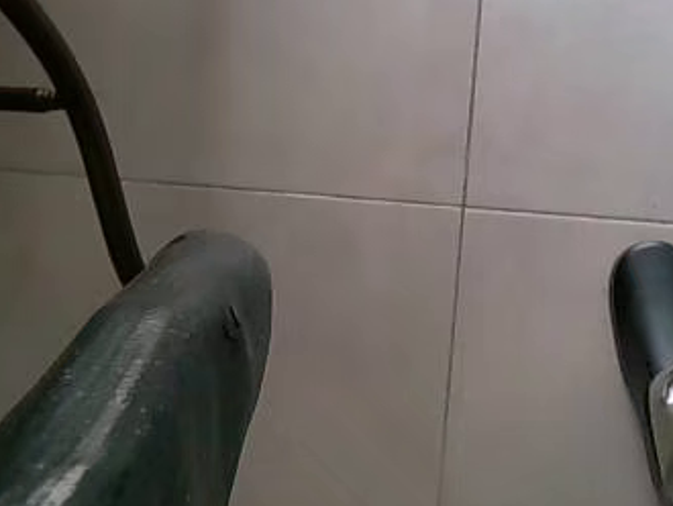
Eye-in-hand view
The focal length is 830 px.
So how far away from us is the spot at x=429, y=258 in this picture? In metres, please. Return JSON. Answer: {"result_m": 0.659}
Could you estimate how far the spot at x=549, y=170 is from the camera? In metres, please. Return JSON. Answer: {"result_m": 0.630}
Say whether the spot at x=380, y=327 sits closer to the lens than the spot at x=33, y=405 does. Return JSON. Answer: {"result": false}
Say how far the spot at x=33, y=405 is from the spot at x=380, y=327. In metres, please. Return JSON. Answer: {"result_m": 0.607}
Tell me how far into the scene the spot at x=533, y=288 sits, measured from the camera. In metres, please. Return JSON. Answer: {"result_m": 0.637}
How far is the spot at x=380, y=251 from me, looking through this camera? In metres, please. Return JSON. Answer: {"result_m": 0.670}
